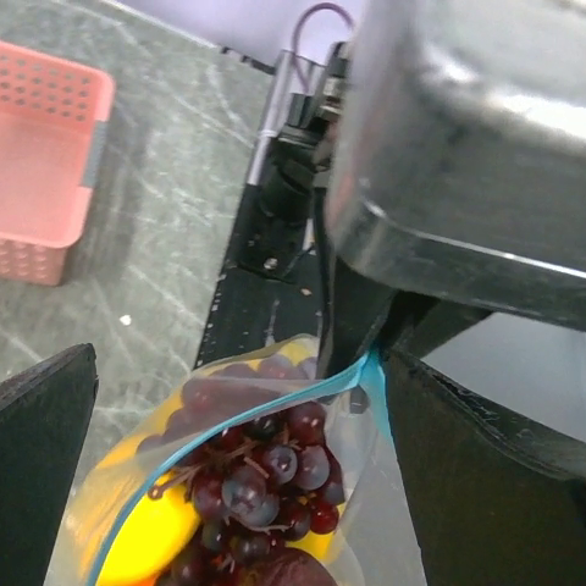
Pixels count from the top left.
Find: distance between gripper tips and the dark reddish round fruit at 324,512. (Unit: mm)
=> Approximately 148 mm
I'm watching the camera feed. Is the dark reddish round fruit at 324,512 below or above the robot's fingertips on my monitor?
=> Below
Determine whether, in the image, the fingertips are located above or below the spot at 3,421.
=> Above
